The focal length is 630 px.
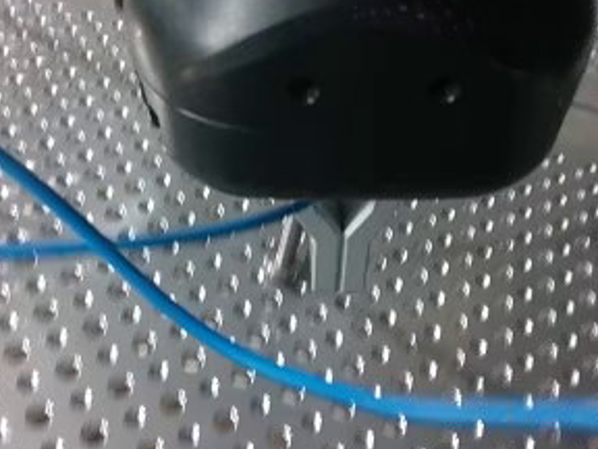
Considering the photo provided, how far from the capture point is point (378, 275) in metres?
0.288

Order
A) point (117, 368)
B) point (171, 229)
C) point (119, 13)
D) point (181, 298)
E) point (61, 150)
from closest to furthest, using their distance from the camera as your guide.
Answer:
point (117, 368)
point (181, 298)
point (171, 229)
point (61, 150)
point (119, 13)

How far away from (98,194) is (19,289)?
2.43 inches

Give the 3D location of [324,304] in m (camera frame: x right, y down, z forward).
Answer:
(0.011, 0.034, 0.270)

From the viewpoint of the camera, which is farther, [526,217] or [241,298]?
[526,217]

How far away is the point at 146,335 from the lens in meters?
0.243

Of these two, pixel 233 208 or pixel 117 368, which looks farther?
pixel 233 208

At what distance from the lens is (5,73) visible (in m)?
0.338

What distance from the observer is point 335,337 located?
0.257 meters

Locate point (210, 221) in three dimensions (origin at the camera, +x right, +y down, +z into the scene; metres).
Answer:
(-0.041, -0.001, 0.291)

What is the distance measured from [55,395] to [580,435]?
199mm

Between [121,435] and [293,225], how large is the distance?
0.102m

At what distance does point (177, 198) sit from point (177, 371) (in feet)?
0.309

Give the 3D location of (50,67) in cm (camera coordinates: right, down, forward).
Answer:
(-13.7, -8.7, 34.9)

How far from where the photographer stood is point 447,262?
0.299 metres

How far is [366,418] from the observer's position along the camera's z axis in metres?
0.235

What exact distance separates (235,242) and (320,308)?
51mm

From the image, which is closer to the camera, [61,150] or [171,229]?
[171,229]

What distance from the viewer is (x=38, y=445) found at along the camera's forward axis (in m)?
0.207

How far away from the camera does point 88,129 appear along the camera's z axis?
319mm

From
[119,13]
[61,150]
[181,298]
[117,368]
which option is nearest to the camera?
[117,368]

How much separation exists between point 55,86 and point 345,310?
200mm

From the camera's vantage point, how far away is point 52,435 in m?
0.210
